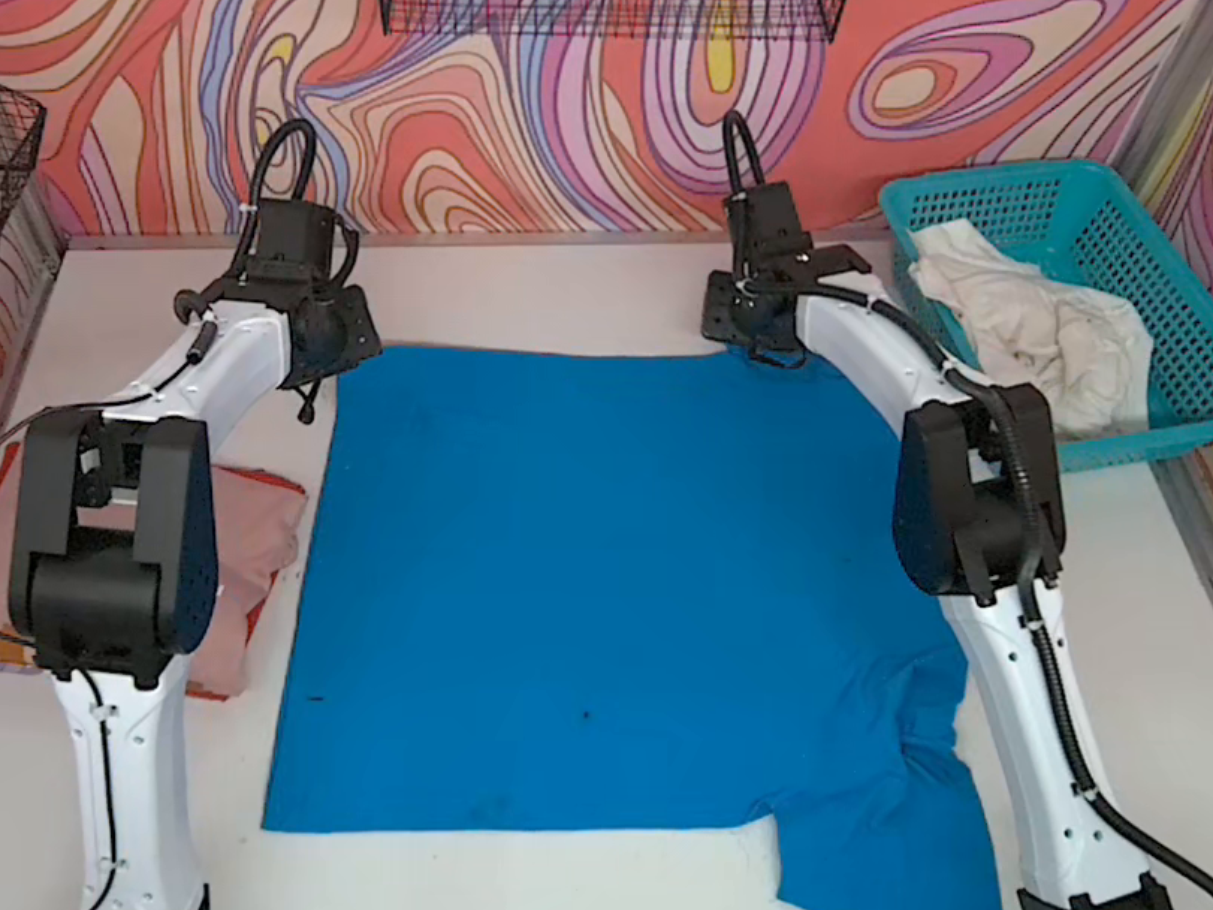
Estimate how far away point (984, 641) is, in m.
0.701
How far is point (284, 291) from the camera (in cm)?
78.0
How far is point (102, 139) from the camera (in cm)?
117.7
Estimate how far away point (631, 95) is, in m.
1.153
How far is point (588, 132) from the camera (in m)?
1.189
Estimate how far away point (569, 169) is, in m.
1.225
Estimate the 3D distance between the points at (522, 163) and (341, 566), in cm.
49.3
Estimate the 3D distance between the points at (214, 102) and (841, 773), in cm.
86.8
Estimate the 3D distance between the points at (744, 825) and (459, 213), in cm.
71.7
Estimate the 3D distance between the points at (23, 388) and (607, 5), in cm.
70.7
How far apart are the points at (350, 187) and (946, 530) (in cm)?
76.7
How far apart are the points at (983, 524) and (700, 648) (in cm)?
29.7
